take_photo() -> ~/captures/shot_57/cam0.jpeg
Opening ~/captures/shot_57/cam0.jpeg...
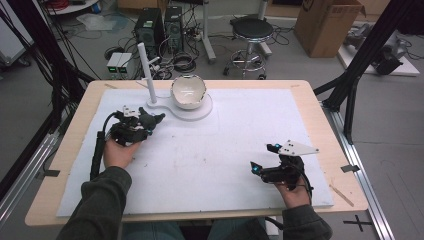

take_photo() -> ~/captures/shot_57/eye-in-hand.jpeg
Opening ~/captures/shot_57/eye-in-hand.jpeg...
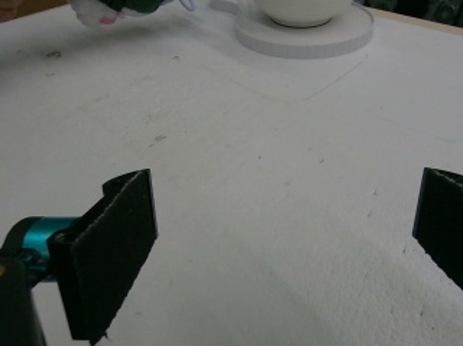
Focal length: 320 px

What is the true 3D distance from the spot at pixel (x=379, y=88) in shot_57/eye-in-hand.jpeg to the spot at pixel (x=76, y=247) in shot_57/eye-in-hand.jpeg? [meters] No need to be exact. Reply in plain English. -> Straight-line distance, the spot at pixel (x=379, y=88) in shot_57/eye-in-hand.jpeg to the spot at pixel (x=76, y=247) in shot_57/eye-in-hand.jpeg: 0.28 m.
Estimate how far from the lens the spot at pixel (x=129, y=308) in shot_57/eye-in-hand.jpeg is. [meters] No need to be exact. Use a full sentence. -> The picture puts the spot at pixel (x=129, y=308) in shot_57/eye-in-hand.jpeg at a depth of 0.16 m.
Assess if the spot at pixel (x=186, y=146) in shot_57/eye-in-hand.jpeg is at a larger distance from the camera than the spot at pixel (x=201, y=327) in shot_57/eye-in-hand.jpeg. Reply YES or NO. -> YES
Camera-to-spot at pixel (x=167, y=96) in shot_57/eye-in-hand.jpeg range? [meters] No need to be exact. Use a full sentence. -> Looking through the camera, the spot at pixel (x=167, y=96) in shot_57/eye-in-hand.jpeg is about 0.30 m away.
